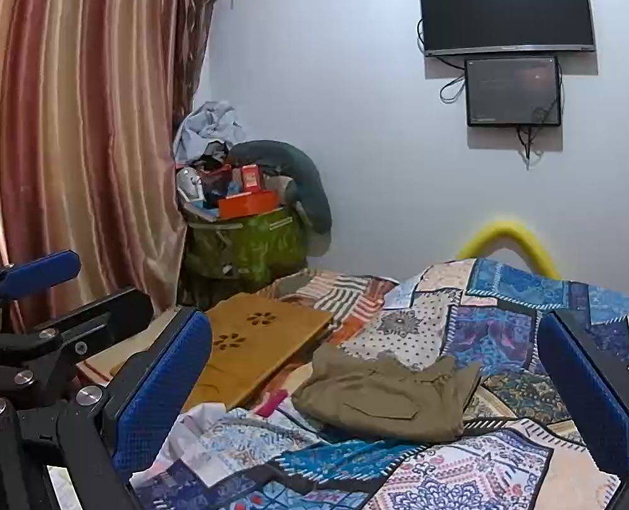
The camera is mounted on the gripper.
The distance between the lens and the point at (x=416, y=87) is 1565 millimetres.
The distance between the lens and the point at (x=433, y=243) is 1736 millimetres.
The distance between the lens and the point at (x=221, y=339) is 934 millimetres.
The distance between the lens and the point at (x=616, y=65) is 1070 millimetres.
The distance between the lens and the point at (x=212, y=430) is 567 millimetres.
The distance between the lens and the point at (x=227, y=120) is 2093 millimetres.
